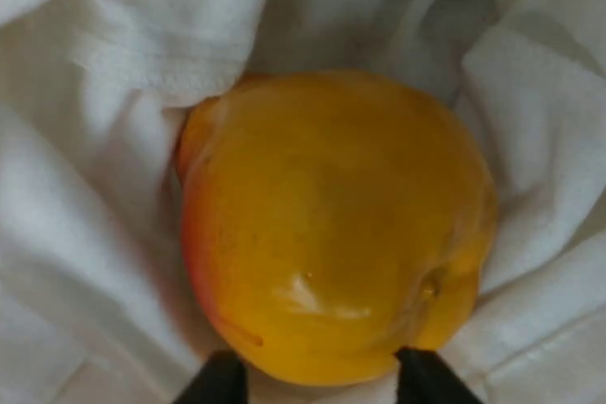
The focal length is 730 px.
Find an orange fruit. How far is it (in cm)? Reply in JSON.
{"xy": [339, 205], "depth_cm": 15.3}
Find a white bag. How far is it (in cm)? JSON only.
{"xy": [9, 46], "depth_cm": 16.0}
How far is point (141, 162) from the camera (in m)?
0.189
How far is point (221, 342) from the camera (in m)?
0.194
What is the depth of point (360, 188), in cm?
15.5
